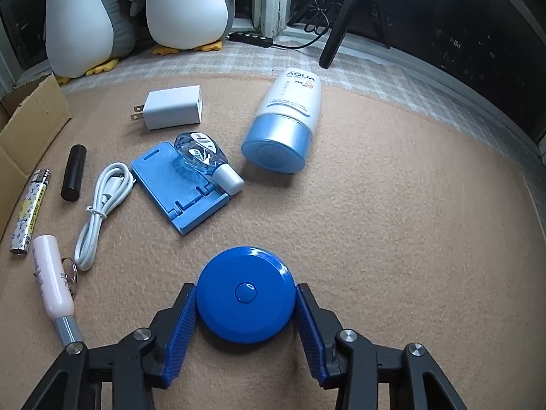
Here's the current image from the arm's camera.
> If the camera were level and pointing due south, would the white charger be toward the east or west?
east
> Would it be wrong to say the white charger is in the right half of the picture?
yes
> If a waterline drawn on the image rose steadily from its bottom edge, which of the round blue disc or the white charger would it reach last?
the white charger
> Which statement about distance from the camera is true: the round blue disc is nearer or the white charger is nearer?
the round blue disc is nearer
